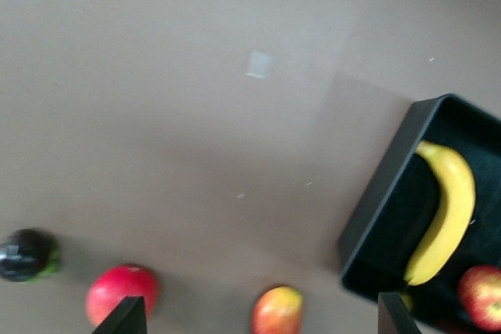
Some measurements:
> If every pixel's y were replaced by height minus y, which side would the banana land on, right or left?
right
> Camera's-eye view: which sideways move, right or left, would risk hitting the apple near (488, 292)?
right
